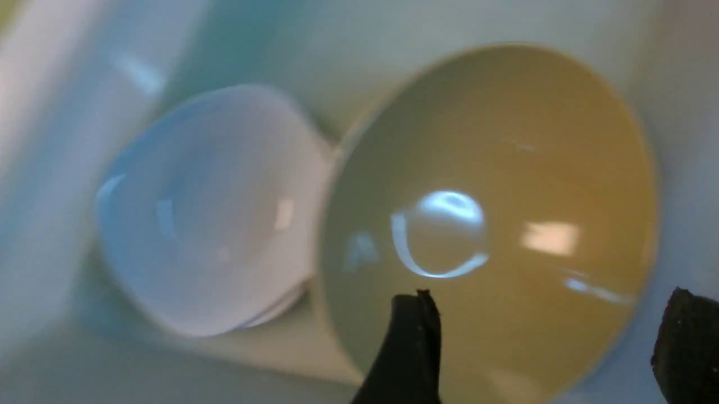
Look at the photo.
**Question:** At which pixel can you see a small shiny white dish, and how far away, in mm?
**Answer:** (208, 208), 332 mm

